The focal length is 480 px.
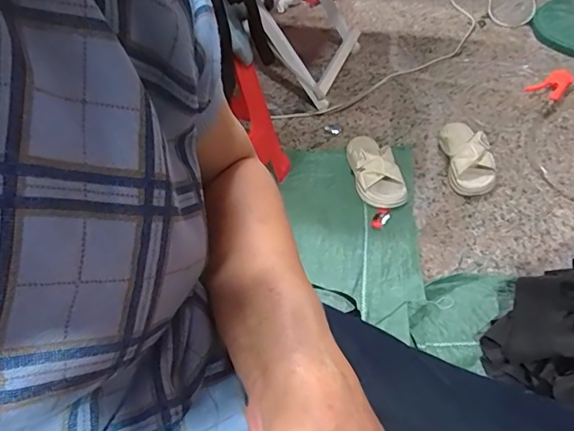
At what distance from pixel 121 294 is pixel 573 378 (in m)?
0.683

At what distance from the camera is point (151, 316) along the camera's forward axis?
0.227 m

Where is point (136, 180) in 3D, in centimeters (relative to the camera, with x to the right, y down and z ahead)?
(-6.5, -1.5, 20.8)

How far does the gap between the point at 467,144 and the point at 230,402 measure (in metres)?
0.939

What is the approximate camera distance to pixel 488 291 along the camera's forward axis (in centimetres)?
88.5

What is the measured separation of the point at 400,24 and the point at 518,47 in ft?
1.272

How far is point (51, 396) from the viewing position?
0.190 metres

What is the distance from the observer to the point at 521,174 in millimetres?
1091

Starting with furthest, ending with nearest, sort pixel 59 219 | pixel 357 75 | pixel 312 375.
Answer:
pixel 357 75
pixel 312 375
pixel 59 219

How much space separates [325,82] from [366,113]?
0.148 metres

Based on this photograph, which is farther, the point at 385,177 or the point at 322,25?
the point at 322,25

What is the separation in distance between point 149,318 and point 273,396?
0.224 feet

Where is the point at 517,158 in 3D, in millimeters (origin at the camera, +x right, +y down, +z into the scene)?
(541, -133, 1124)

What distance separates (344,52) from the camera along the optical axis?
57.32 inches

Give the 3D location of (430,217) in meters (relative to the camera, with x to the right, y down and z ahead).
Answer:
(0.307, 0.004, 1.027)

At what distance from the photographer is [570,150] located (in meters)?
1.124

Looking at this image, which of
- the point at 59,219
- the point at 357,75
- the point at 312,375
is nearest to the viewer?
the point at 59,219

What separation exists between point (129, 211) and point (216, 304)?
0.111 metres

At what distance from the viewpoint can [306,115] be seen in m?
1.304

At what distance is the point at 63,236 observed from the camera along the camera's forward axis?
0.621 feet

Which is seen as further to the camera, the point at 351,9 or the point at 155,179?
the point at 351,9

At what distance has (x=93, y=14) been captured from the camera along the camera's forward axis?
0.613ft

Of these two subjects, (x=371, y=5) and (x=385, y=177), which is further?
(x=371, y=5)
